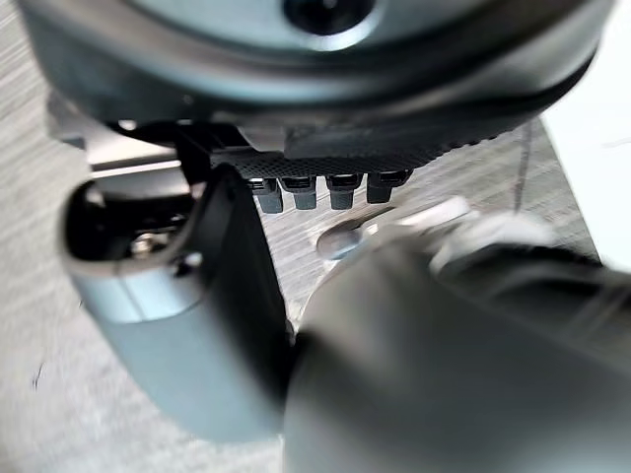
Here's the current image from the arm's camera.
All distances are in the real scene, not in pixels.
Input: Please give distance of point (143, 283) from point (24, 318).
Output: My estimate is 97.2 centimeters.
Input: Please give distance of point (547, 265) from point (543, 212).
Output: My estimate is 66.3 centimeters.
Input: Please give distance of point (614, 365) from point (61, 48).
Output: My estimate is 11.8 centimeters.
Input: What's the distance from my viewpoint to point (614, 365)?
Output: It's 6.4 centimeters away.
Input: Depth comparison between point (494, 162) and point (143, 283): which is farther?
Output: It would be point (494, 162).
